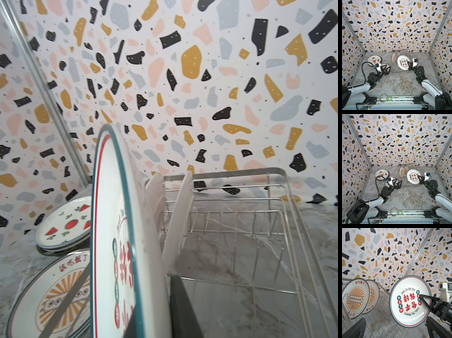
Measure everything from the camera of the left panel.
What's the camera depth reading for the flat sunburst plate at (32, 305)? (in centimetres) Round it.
40 cm.
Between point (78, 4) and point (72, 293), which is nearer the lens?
Point (72, 293).
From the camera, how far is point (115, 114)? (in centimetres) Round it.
67 cm.
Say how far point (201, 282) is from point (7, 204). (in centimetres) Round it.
68 cm.
